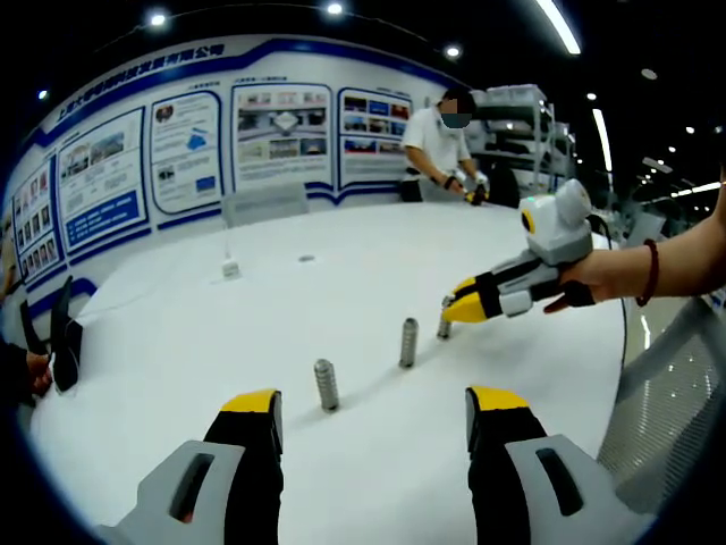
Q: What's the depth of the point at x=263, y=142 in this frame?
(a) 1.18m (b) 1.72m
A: b
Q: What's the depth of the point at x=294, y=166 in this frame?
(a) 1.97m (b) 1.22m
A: a
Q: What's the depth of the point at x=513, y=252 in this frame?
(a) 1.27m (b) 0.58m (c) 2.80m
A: b
